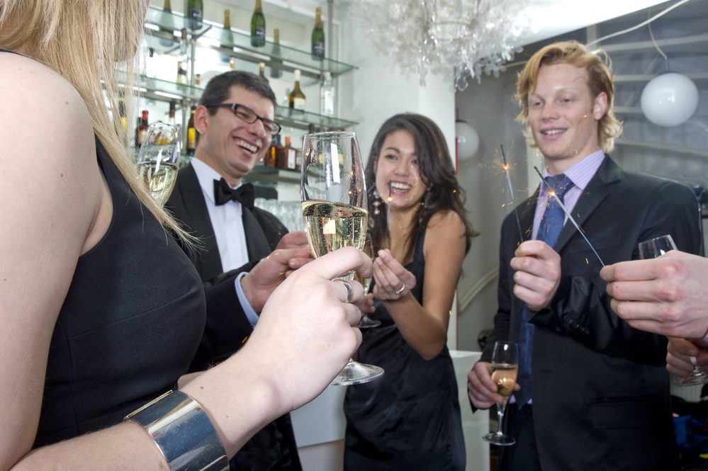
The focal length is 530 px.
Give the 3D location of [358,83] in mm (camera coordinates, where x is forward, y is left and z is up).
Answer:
(4391, -41, 1262)

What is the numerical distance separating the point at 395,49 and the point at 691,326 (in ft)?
7.97

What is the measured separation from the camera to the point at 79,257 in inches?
22.5

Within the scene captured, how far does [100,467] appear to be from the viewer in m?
0.45

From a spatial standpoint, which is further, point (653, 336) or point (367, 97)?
point (367, 97)

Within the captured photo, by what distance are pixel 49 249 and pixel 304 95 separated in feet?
13.7

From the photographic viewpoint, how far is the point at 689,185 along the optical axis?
100 inches

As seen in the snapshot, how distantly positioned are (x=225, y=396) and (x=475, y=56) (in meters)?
2.77

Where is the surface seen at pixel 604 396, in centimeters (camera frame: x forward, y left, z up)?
(139, -66, -42)

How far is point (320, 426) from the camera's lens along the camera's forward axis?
7.54 feet

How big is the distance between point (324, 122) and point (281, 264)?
3.39 meters

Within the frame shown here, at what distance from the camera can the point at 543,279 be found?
47.9 inches

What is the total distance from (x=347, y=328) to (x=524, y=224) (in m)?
0.89

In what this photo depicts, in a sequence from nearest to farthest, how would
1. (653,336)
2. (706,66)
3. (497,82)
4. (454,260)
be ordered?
(653,336)
(454,260)
(706,66)
(497,82)

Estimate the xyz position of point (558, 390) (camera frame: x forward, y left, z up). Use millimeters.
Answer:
(1418, -546, -415)

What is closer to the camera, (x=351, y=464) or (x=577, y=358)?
(x=577, y=358)

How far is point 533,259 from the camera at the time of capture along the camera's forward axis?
1198mm

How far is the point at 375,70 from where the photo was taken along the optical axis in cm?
424

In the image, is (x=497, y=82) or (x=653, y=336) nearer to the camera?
(x=653, y=336)

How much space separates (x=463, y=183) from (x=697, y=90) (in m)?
1.28

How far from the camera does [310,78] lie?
14.7 feet

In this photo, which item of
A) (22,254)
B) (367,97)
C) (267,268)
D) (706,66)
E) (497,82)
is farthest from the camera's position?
(367,97)

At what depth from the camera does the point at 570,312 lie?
1276mm
